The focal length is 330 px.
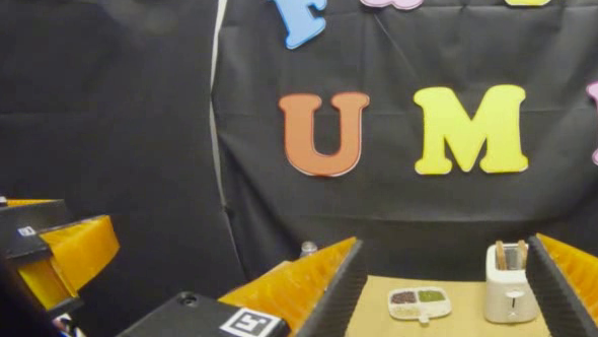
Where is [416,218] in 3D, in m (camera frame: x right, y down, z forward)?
(0.368, 0.193, 1.005)

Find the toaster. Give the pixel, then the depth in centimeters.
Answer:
[509,287], 55.8 centimeters

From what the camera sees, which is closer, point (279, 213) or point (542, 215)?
point (542, 215)

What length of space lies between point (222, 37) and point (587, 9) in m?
1.396

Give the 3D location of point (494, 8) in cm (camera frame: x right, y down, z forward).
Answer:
(59.8, -59.6, 79.6)

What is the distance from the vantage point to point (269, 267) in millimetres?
1317

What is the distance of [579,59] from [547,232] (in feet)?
2.185

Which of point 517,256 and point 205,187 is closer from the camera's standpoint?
point 517,256

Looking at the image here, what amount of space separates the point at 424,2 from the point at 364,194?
2.546 ft

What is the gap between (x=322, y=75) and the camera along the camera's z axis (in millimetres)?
1107

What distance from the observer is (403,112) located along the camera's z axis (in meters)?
0.994

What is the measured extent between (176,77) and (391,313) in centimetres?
106.1

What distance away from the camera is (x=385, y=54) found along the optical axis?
3.291 ft

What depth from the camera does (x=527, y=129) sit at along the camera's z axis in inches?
31.53

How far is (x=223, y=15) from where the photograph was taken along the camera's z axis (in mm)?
1227

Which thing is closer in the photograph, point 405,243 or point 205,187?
point 405,243

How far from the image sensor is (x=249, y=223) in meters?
1.319

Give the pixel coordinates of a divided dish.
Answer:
[420,302]

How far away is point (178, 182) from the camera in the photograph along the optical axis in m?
1.142
